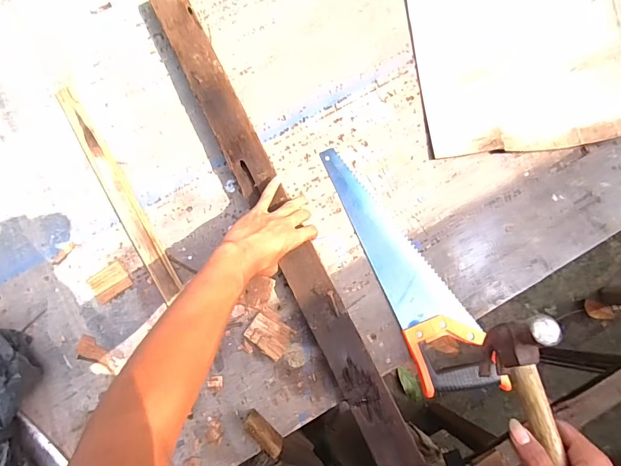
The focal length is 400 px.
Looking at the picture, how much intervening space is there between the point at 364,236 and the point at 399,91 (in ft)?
0.847

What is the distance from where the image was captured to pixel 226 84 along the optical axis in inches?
24.71

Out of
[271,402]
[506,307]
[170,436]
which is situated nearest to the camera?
[170,436]

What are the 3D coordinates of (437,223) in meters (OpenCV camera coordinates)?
(0.202, -0.015, 0.649)

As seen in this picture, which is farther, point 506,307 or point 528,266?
point 506,307

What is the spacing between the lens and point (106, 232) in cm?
61.8

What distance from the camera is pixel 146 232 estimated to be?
1.999 ft

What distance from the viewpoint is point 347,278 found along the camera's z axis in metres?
0.624

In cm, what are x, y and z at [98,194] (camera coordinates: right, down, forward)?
(-34.2, -6.2, 62.5)

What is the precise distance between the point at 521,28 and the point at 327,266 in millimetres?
550

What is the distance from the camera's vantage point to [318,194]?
2.125 ft

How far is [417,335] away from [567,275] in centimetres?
99.7

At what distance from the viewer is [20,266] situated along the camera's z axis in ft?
1.972

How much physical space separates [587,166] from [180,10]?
0.711 m

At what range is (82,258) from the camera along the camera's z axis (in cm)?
60.9

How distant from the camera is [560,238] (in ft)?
2.145

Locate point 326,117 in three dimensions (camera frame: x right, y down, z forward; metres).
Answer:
(0.026, -0.193, 0.673)

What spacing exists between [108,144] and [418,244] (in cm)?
53.1

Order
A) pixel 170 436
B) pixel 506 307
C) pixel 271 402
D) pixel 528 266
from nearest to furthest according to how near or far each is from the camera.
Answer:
1. pixel 170 436
2. pixel 271 402
3. pixel 528 266
4. pixel 506 307

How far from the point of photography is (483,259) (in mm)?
645

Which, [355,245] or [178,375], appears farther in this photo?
[355,245]

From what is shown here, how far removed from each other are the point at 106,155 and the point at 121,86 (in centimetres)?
12.9
